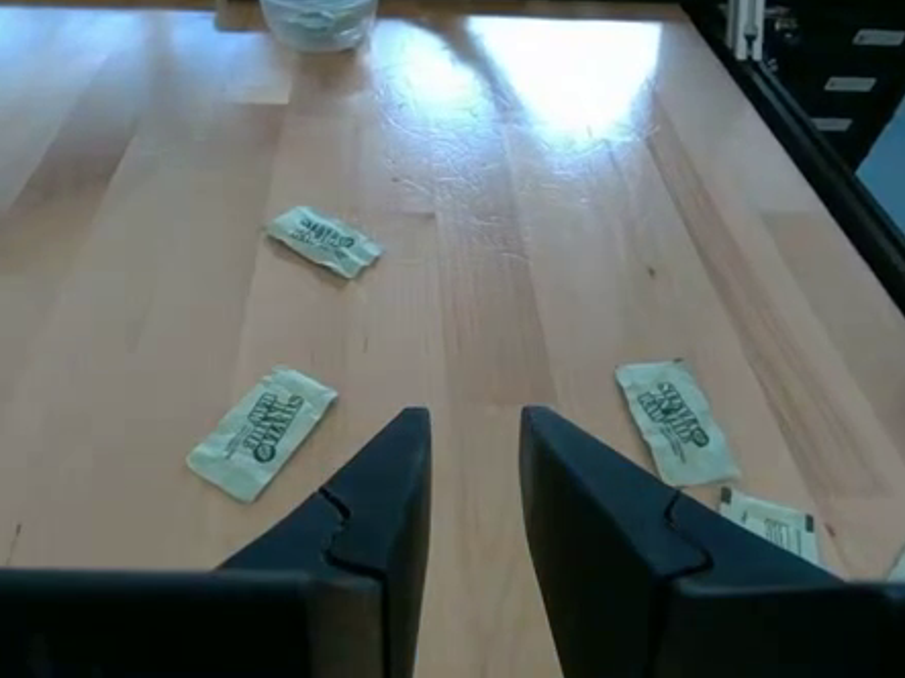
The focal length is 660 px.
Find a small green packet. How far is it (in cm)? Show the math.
Location: (237, 458)
Endpoints: (214, 485), (306, 376)
Span in the image = sqrt((306 - 214)**2 + (485 - 376)**2) = 143 px
Real span ~ 6.3 cm
Depth = focal length * real span / span in the image = 660 * 6.3 / 143 = 29.1 cm
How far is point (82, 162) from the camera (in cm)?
41.0
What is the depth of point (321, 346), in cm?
31.2
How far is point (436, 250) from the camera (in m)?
0.367
